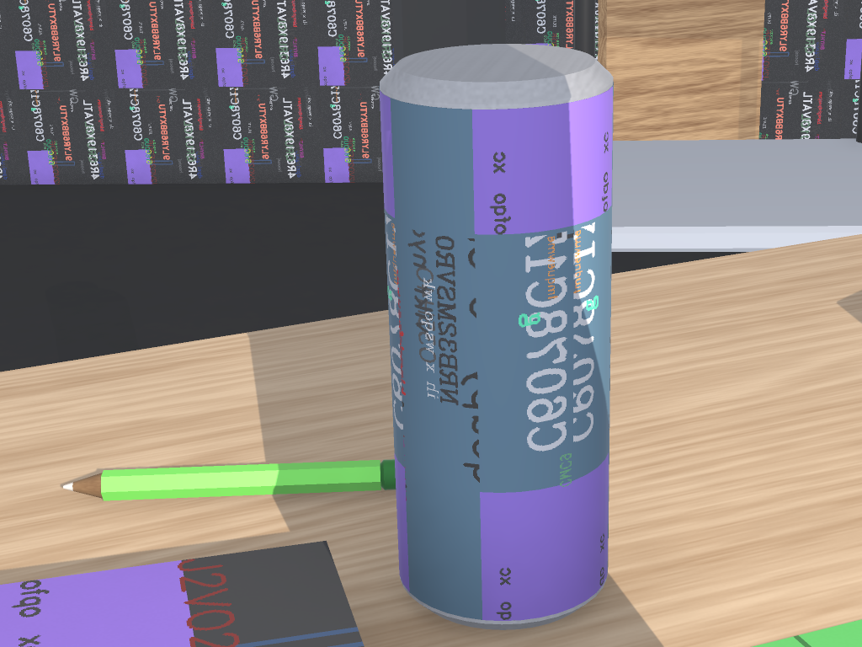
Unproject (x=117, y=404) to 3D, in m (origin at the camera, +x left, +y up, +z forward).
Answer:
(0.104, -0.027, 0.516)

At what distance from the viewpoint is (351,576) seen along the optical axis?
0.404 metres

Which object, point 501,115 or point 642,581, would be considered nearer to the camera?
point 501,115

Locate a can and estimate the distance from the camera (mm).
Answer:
(500, 328), 346 mm

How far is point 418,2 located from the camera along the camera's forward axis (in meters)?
3.489

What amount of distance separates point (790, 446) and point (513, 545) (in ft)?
0.454

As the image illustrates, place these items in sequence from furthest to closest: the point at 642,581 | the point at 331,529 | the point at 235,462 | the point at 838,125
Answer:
the point at 838,125
the point at 235,462
the point at 331,529
the point at 642,581

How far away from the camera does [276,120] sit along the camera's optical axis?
3707mm

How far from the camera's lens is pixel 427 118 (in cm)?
33.5

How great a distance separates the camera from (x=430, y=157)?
0.338 meters

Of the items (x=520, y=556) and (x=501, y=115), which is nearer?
(x=501, y=115)

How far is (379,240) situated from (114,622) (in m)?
2.956

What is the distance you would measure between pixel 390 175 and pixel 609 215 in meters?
0.051

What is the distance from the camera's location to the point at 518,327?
34.6 cm

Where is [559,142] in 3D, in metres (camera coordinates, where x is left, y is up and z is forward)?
(-0.028, 0.039, 0.335)

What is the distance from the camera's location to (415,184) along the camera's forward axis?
1.124 ft

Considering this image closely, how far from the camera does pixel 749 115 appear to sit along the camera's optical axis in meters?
3.207

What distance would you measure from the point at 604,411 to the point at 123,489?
0.152 meters
